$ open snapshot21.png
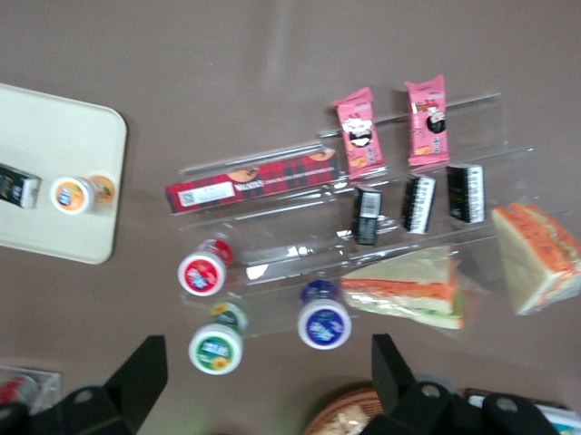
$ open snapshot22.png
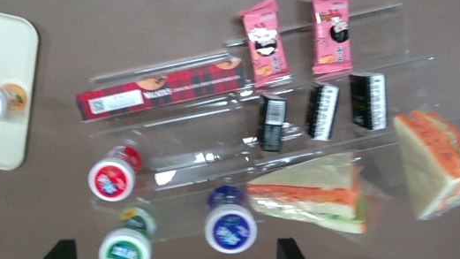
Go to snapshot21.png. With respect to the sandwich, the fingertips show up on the left side of the frame.
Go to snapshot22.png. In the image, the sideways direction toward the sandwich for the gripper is right.
